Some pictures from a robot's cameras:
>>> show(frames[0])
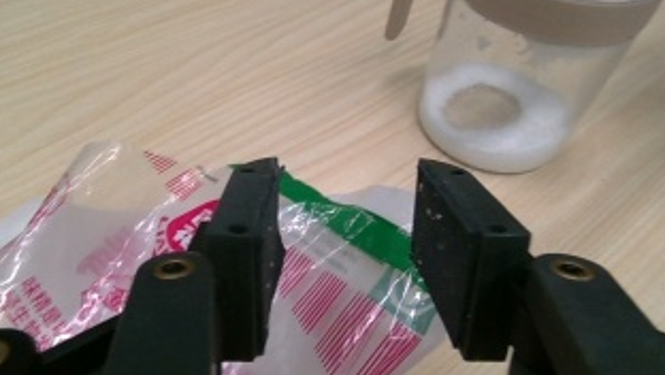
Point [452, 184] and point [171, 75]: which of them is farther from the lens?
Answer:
Point [171, 75]
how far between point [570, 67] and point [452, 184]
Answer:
Approximately 12.4 cm
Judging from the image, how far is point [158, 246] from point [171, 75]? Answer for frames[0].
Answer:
Approximately 15.5 cm
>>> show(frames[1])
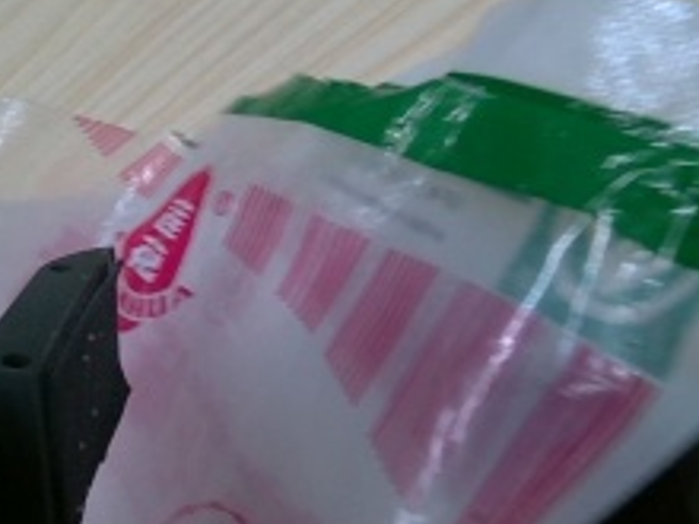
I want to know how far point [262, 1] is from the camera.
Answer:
Approximately 19.4 cm
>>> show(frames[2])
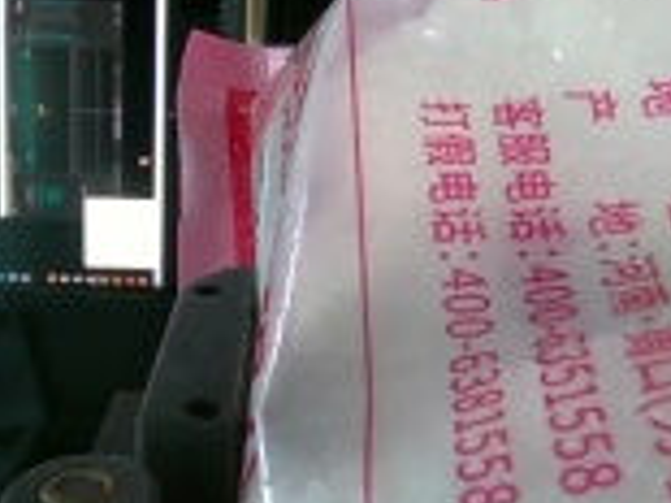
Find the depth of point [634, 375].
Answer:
Approximately 8.5 cm
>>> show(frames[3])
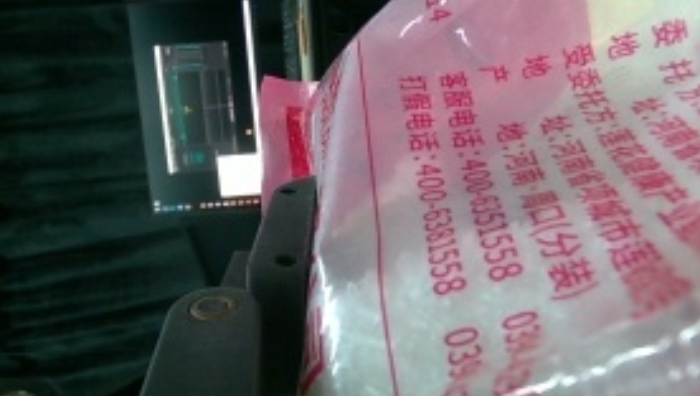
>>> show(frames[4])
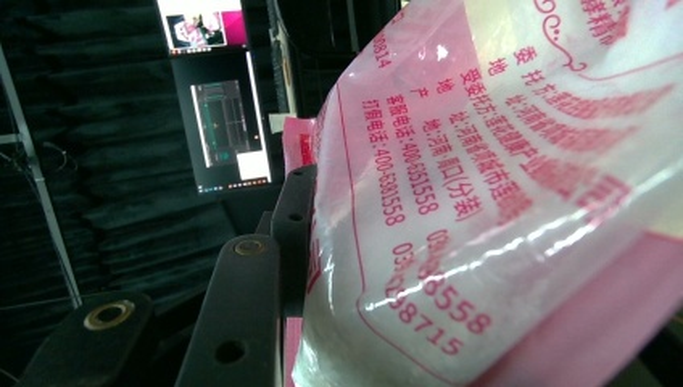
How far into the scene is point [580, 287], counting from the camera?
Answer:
Approximately 6.3 cm
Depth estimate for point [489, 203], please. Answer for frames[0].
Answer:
Approximately 8.8 cm
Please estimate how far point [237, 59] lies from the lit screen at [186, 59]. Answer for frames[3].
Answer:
Approximately 19.6 cm
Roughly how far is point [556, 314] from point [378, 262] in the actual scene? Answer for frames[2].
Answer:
Approximately 1.9 cm
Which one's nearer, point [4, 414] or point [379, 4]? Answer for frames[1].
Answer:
Point [4, 414]
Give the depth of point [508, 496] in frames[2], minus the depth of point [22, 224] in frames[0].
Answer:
-11.9 cm
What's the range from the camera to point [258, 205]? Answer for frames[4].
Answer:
Approximately 224.5 cm
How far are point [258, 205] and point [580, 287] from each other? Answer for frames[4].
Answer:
Approximately 225.7 cm
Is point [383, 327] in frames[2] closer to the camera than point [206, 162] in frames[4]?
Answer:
Yes
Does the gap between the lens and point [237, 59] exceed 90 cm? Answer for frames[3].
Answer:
Yes
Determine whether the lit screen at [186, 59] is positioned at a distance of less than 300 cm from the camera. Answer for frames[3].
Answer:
Yes
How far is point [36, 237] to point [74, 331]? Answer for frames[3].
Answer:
Approximately 47.1 cm
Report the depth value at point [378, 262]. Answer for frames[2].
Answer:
Approximately 10.0 cm
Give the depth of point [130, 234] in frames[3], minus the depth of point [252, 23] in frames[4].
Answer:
47.8 cm
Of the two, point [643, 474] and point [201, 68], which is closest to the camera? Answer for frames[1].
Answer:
Point [643, 474]
